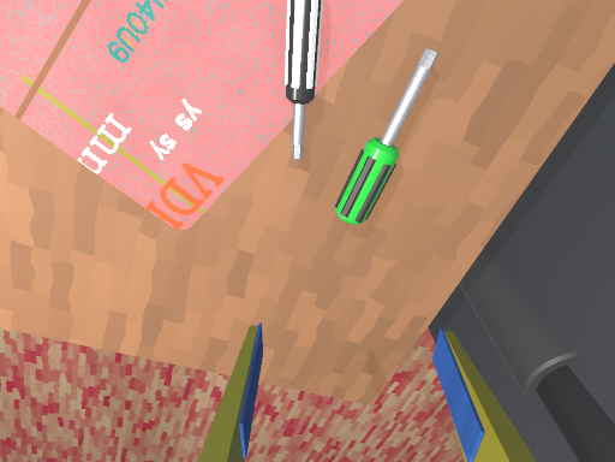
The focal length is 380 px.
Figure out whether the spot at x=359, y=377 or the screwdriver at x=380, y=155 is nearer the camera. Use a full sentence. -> When the screwdriver at x=380, y=155 and the spot at x=359, y=377 are compared by distance to the camera, the closer is the screwdriver at x=380, y=155.
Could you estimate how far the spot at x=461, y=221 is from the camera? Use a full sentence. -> The distance from the camera to the spot at x=461, y=221 is 297 millimetres.
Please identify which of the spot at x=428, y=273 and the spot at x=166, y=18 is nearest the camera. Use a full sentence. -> When the spot at x=428, y=273 and the spot at x=166, y=18 are compared by distance to the camera, the closer is the spot at x=166, y=18.
